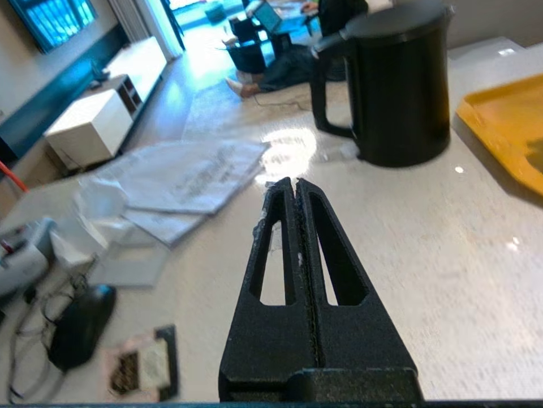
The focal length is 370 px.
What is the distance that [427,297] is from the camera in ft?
1.250

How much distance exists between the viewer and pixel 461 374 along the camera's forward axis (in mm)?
318

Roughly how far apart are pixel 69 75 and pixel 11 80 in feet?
2.411

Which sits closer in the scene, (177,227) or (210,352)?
(210,352)

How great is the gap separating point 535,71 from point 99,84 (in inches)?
132.24

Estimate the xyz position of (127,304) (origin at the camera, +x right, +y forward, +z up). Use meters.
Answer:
(-0.195, 0.487, -0.136)

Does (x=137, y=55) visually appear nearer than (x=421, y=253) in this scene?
No

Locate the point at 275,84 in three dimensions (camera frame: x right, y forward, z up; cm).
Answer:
(2.7, 294.5, 95.7)

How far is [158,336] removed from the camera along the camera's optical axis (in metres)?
0.428

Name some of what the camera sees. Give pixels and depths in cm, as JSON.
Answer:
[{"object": "dark mouse", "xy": [82, 323], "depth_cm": 44.8}, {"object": "kettle", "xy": [395, 85], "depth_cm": 45.1}]

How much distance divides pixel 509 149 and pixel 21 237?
711 mm

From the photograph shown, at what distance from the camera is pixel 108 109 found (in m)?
2.790

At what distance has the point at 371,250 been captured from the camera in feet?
1.461

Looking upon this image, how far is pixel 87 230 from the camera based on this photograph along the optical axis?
57.8 centimetres

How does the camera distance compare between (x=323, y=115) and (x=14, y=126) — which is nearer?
(x=323, y=115)

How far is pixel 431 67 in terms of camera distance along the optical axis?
1.457ft

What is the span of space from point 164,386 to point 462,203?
407 millimetres

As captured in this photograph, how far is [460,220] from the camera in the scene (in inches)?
17.38
